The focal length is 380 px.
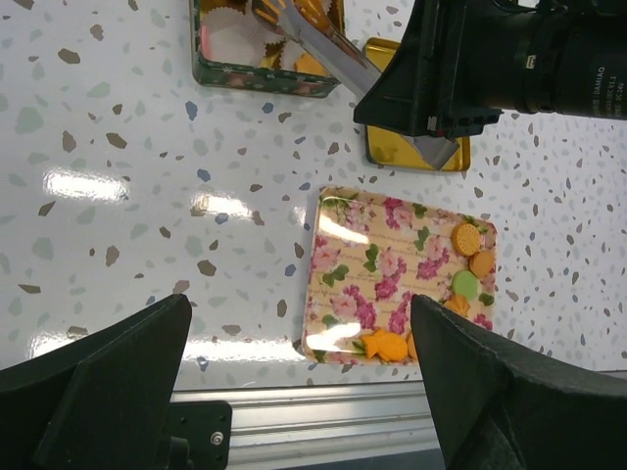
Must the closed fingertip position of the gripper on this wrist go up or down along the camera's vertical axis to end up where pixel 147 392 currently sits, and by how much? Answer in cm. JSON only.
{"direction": "down", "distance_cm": 2.0}

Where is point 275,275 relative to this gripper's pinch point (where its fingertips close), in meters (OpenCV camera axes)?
(-0.043, 0.020, 0.300)

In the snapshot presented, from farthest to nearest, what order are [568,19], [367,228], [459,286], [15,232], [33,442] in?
1. [459,286]
2. [367,228]
3. [15,232]
4. [568,19]
5. [33,442]

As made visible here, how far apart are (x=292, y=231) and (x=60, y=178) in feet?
0.800

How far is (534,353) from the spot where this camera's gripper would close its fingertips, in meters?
0.084

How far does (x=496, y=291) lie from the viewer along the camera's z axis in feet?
1.923

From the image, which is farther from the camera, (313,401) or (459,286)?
(459,286)

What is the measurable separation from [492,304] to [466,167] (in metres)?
0.205

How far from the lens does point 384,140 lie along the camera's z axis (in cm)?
51.9

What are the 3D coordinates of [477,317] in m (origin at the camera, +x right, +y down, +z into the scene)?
(0.234, 0.118, 0.563)

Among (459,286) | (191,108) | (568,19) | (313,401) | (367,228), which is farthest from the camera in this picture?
(459,286)

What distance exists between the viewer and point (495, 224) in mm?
595

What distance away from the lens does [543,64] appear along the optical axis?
20.9 centimetres

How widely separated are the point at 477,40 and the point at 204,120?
0.298 m

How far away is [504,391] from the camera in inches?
2.99

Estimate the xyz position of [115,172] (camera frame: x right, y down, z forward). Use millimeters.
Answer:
(-209, -67, 388)

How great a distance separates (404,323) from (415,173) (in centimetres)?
20.9

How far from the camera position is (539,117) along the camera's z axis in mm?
654

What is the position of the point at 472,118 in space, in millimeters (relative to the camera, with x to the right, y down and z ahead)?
(109, -85, 271)

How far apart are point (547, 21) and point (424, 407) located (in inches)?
18.40

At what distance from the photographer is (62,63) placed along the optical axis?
37.5cm

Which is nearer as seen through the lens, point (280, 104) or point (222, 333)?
point (222, 333)

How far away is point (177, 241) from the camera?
0.408m

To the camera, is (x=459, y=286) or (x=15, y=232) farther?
(x=459, y=286)

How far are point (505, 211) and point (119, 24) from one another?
0.578 metres

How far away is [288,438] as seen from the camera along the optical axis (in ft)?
1.436

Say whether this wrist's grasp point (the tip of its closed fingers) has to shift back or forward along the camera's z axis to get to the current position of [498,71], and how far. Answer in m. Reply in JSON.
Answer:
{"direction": "forward", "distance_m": 0.080}
